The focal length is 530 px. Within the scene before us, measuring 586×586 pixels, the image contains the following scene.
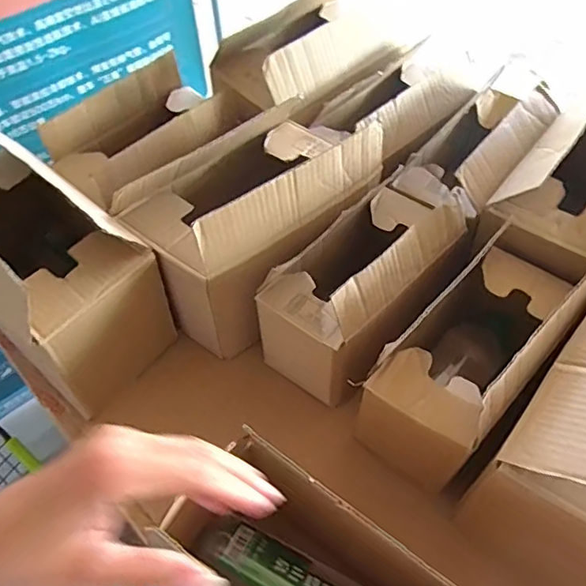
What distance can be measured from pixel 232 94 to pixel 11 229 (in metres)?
0.281

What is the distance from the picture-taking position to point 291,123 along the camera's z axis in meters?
0.589

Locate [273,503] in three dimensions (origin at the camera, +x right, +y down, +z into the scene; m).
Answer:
(-0.011, 0.115, 0.291)

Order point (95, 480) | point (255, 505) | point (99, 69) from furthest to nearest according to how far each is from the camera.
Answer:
point (99, 69) > point (255, 505) > point (95, 480)

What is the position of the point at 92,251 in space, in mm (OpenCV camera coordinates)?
(-186, -39, 491)

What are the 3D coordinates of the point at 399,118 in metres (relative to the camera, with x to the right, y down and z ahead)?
(0.120, -0.197, 0.596)

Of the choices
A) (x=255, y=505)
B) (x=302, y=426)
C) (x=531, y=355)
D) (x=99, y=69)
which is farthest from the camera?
(x=99, y=69)

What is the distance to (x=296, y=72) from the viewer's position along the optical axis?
59.2 cm

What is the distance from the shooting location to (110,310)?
0.478 metres

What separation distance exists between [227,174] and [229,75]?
14.4 centimetres

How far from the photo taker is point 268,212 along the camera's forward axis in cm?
47.3

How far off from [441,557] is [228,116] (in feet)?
1.655

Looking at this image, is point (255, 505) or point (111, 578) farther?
point (255, 505)

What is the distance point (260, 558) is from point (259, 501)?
0.168m

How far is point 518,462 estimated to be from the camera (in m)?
0.370

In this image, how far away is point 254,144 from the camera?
565mm

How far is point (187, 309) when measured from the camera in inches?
21.94

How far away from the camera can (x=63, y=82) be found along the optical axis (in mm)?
875

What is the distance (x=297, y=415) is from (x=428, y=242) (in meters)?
0.234

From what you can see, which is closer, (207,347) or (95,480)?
(95,480)

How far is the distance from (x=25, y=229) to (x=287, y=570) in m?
0.445

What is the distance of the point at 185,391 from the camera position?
60.1cm
